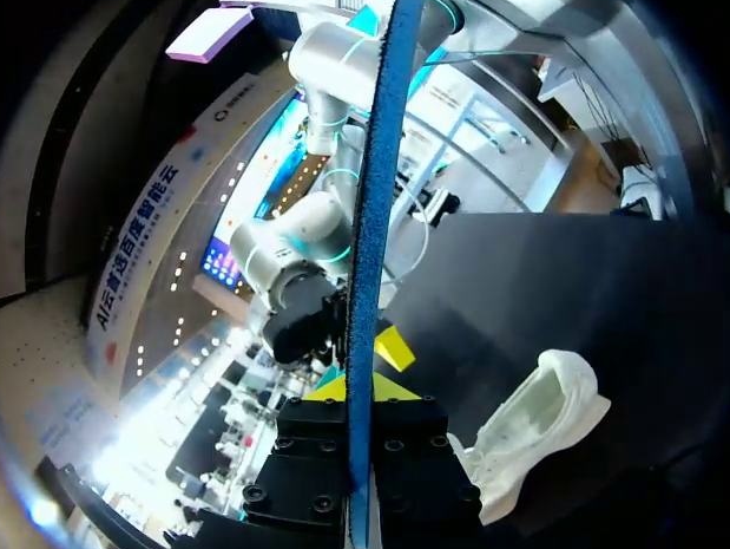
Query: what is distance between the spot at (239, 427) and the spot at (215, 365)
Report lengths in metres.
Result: 1.816
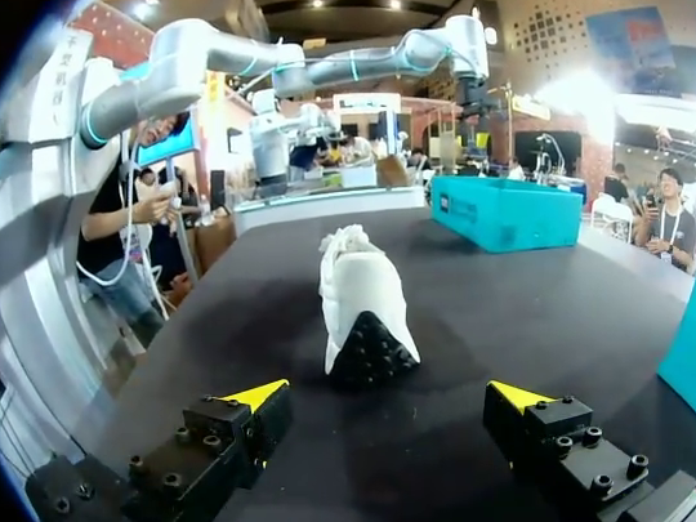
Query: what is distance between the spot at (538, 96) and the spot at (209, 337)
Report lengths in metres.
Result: 7.009
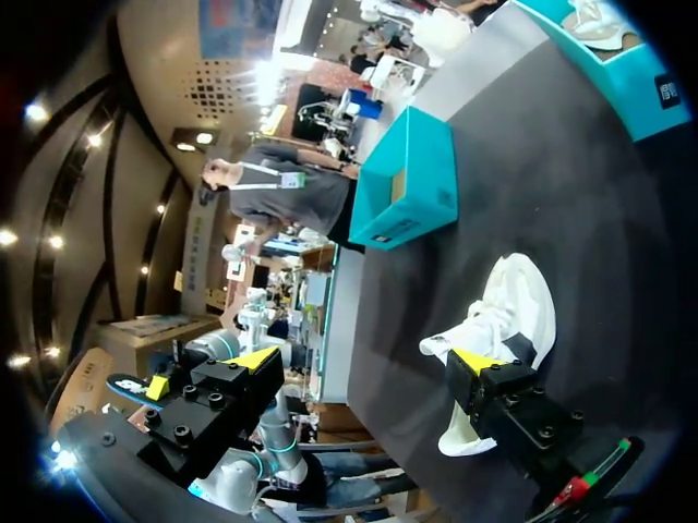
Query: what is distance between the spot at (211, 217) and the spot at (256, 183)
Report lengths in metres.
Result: 6.214
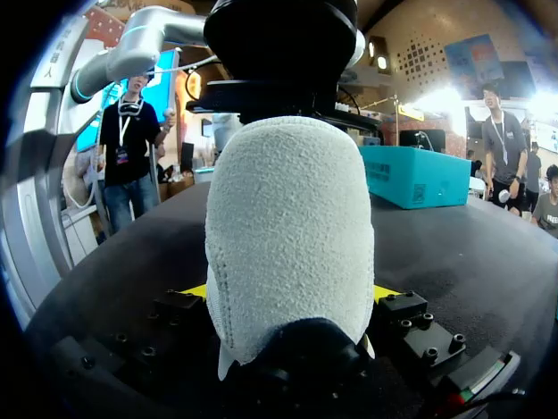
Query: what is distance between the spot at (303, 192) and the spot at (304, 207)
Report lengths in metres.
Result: 0.005
